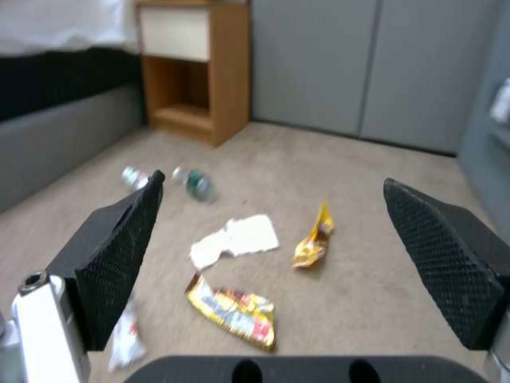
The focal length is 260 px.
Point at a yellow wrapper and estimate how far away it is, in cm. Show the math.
Pixel: (245, 314)
Opposite edges: (189, 284), (273, 328)
Apparent span = √((273 - 189)² + (328 - 284)²) = 95 px
Actual span ≈ 18.4 cm
Distance = focal length × actual span / apparent span = 260 × 18.4 / 95 = 50.4 cm
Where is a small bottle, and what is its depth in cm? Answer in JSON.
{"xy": [197, 184], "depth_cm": 78.2}
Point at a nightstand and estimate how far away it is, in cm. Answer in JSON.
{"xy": [195, 40], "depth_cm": 96.5}
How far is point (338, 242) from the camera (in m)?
0.680
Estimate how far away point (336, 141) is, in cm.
118.9
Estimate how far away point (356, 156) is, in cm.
107.6
